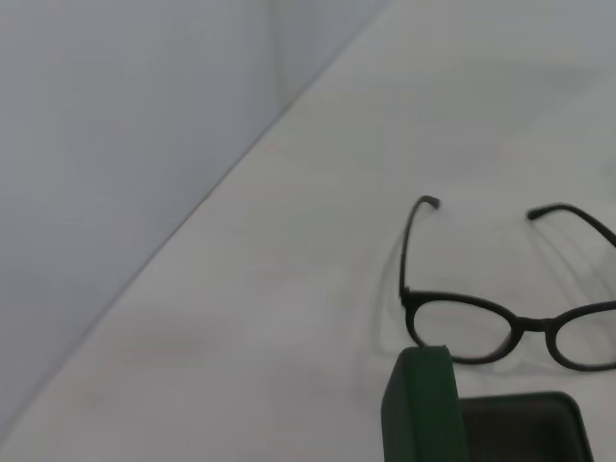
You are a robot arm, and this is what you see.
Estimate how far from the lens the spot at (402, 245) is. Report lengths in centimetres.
Roughly 42.8 centimetres.

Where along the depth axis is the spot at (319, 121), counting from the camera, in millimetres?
The spot at (319, 121) sits about 571 millimetres away.

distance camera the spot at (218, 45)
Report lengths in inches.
Depth: 18.4 inches.

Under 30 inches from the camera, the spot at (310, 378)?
yep

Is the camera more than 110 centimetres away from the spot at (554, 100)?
nope

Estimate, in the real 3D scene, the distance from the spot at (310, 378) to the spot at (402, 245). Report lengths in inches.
Approximately 5.0 inches.

